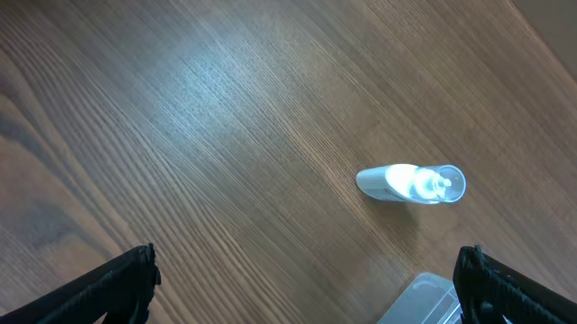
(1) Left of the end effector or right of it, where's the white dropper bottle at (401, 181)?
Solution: right
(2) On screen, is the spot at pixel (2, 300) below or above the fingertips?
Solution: below
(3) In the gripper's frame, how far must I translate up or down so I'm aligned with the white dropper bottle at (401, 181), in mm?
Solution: down: 76 millimetres
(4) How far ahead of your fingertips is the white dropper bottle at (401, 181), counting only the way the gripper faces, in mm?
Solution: about 171 millimetres
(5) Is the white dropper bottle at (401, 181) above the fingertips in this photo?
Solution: yes
